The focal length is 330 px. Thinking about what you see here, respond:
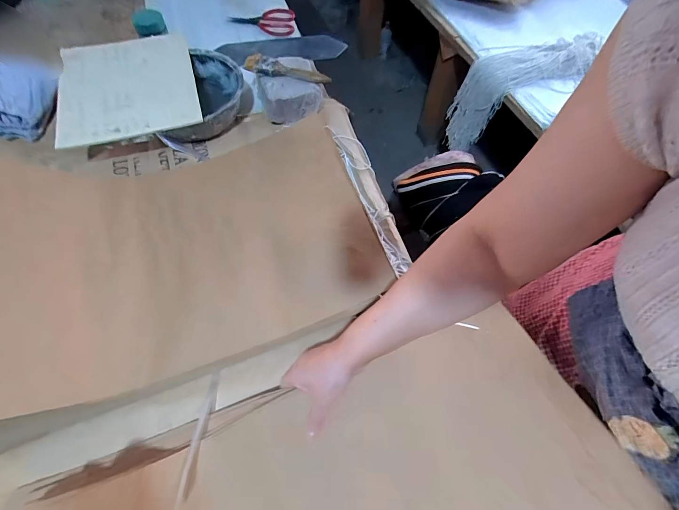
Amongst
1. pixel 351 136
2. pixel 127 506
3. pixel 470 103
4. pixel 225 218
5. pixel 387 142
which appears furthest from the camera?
pixel 387 142

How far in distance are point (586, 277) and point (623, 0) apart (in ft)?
4.794

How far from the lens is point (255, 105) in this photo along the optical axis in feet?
2.598

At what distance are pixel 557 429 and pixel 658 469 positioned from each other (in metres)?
0.081

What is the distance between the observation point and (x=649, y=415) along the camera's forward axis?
0.299m

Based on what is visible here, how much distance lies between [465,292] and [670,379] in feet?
0.511

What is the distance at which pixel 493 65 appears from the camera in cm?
102.4

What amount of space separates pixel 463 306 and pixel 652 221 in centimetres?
16.8

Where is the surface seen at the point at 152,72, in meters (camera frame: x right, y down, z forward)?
(-0.369, -0.359, 0.654)

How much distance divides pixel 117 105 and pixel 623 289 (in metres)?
0.785

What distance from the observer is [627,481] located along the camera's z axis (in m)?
0.338

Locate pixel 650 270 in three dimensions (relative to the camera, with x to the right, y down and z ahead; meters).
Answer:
(0.200, 0.010, 0.214)

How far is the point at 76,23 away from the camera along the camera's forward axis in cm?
90.2

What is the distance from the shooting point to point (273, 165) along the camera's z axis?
1.925 ft

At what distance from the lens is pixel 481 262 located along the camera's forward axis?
1.074 feet

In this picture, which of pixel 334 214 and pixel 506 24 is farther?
pixel 506 24

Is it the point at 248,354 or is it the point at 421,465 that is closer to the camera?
the point at 421,465

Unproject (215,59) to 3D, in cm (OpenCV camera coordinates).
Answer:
(-27.3, -42.8, 72.9)

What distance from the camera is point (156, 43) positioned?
72.1cm

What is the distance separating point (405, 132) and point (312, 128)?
1.212 m

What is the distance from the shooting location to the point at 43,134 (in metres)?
0.689

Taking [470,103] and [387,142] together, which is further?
[387,142]

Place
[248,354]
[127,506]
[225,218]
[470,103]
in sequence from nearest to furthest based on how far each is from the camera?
[127,506] → [248,354] → [225,218] → [470,103]
